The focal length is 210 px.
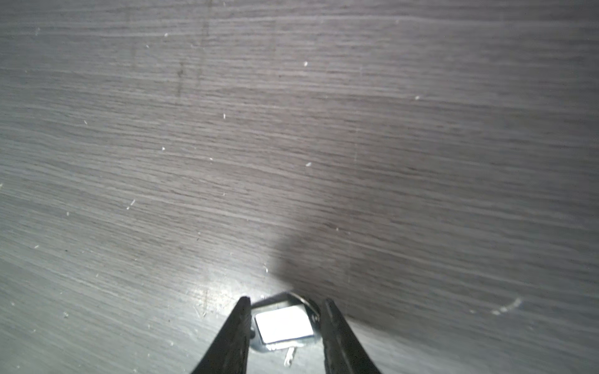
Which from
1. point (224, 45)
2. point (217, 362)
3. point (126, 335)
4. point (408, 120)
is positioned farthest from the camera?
point (126, 335)

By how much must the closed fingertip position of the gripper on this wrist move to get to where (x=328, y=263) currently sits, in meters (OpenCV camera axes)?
(0.023, -0.015, 0.012)

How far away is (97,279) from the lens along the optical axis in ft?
0.477

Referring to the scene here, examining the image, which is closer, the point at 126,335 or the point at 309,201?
the point at 309,201

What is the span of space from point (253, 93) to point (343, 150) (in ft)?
0.183

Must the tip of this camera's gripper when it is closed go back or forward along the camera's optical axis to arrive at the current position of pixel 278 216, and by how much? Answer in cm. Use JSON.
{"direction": "forward", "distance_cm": 1.7}

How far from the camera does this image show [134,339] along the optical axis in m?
0.139

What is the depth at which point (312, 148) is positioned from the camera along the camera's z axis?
0.346 feet

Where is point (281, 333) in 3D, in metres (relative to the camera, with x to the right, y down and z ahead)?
(-0.002, 0.068, 0.106)

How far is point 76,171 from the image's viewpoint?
0.146 metres

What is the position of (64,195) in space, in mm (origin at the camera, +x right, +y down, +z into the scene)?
(-159, 4, 150)

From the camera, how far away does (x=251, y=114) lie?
11.3cm

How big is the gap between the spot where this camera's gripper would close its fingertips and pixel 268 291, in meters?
0.022

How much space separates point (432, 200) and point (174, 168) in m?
0.138

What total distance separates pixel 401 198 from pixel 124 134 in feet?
0.543

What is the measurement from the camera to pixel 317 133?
105 mm

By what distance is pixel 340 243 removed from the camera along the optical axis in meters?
0.104

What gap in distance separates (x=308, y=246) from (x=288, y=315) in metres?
0.033

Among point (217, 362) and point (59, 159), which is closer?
point (217, 362)

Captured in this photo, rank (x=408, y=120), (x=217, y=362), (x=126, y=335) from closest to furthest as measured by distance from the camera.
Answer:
1. (x=217, y=362)
2. (x=408, y=120)
3. (x=126, y=335)

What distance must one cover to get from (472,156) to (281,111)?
0.290 ft

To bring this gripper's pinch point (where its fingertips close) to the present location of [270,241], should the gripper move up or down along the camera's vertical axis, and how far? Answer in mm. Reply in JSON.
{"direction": "up", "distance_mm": 24}

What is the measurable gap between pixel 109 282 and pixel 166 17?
0.164m

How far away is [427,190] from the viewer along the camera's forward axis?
0.094 metres

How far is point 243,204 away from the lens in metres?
0.116

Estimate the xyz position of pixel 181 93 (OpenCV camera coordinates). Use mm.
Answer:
(-61, -53, 123)

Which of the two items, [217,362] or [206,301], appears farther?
[206,301]
